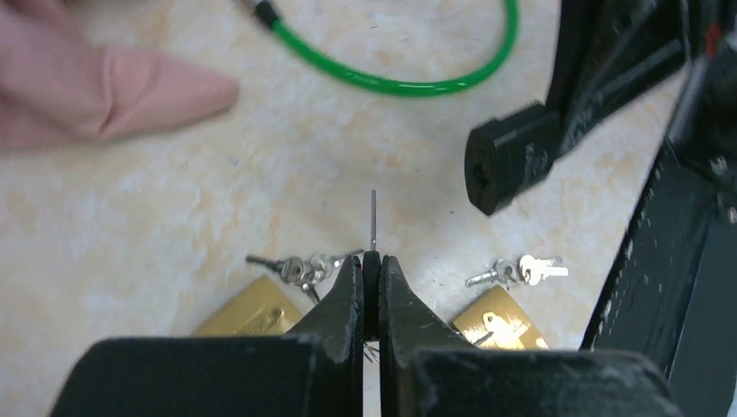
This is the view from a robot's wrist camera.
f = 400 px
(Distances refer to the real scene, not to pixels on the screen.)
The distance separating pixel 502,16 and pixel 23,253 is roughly 47.9cm.
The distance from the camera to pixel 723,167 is 39.9cm.
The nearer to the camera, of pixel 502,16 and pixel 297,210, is pixel 297,210.
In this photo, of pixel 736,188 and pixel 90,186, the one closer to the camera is pixel 90,186.
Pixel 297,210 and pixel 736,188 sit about 43.3cm from each other.
